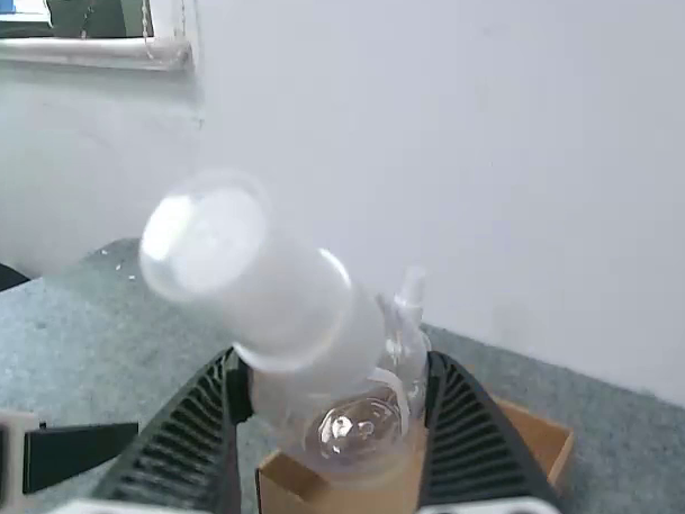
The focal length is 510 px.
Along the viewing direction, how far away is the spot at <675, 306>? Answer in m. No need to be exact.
0.42

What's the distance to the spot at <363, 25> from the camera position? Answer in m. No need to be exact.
0.46

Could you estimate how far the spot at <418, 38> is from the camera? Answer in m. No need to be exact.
0.44

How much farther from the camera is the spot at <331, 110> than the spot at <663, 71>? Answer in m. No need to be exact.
0.15

